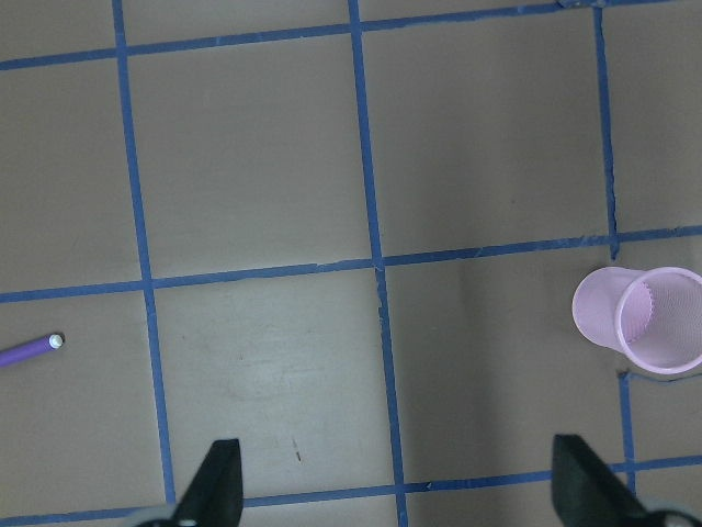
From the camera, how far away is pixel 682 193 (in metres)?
0.515

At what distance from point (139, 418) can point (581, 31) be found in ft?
1.974

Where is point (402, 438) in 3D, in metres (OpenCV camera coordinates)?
(0.050, 0.180, 0.529)

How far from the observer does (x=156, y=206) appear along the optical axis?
523 millimetres

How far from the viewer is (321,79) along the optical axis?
0.515 metres

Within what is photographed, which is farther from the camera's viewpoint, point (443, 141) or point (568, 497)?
point (443, 141)

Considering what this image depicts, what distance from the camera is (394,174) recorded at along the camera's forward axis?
1.700 ft

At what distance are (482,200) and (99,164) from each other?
0.393m

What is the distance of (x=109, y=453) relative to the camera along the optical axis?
53.3cm

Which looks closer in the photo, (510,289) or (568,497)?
(568,497)

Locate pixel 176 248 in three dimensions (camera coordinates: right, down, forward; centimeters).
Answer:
(-18.3, -1.7, 52.4)

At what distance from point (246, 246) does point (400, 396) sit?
0.223m

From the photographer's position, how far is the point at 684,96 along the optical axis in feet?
1.680

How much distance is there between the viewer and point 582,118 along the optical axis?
51.4 cm

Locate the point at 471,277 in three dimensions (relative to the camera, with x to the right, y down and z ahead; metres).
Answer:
(0.120, 0.012, 0.521)

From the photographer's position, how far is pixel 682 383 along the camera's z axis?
0.522 m

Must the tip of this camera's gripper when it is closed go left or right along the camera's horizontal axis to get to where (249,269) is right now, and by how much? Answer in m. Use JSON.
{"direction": "left", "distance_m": 0.120}

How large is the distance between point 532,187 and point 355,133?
0.187 meters

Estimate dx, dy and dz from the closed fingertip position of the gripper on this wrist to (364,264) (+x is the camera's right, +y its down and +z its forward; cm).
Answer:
(-0.1, -5.9, 36.2)

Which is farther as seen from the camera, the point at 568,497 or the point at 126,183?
the point at 126,183

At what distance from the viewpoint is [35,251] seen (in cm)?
52.6

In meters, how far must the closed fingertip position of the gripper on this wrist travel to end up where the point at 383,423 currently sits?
0.384

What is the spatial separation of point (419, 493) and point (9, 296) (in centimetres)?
47.4

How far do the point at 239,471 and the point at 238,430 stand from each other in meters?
0.411

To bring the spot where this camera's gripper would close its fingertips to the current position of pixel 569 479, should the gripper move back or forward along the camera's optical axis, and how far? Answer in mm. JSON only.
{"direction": "back", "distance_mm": 27}
